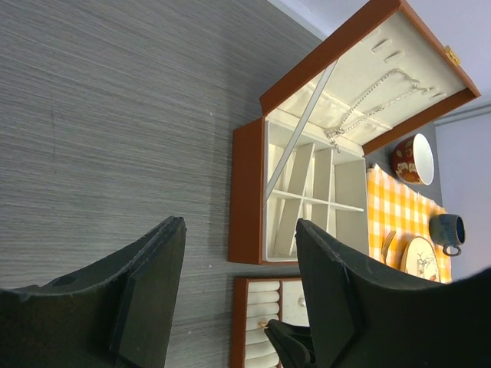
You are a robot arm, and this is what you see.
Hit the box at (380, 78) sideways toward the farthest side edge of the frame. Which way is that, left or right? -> left
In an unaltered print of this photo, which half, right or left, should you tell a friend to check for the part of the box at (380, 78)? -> right
